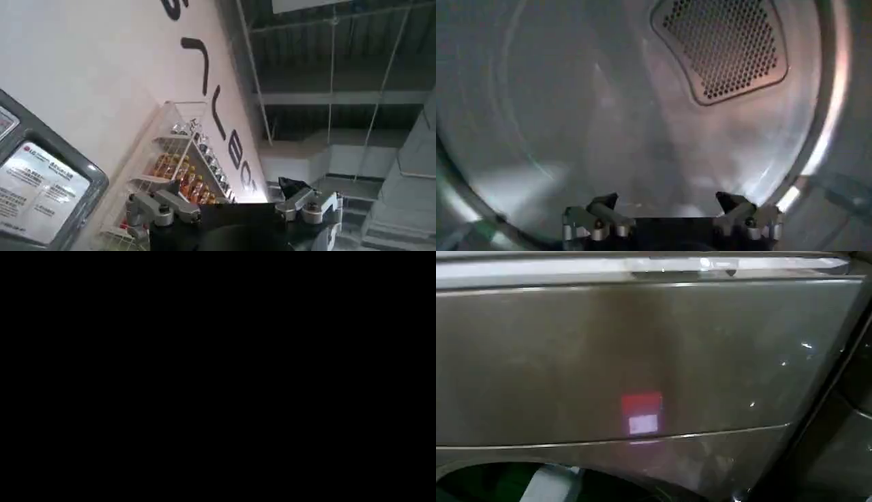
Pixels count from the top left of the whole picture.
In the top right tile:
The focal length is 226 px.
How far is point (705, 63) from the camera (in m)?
0.351
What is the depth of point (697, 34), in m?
0.341
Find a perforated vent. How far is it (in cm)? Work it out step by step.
Position in the image: (722, 47)
Endpoints: (675, 56), (780, 21)
Size in the image = sqrt((780 - 675)^2 + (56 - 21)^2) = 111 px
True size ≈ 16.6 cm
Depth = focal length * true size / size in the image = 226 * 16.6 / 111 = 33.8 cm
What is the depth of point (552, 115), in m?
0.370
